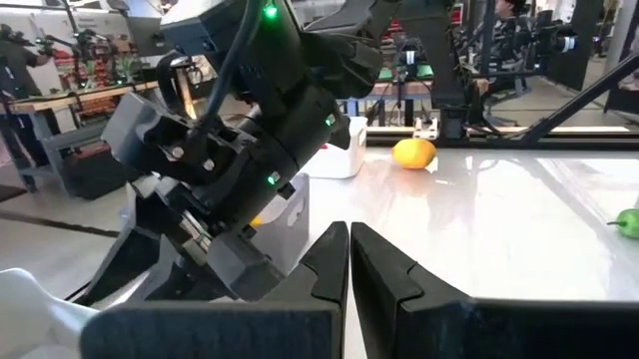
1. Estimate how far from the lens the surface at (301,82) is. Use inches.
8 inches
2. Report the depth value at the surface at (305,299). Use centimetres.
6 centimetres
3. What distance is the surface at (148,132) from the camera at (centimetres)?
16 centimetres
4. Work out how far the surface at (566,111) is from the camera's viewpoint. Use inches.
23 inches
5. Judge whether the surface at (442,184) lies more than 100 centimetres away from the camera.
no
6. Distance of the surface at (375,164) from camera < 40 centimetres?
no
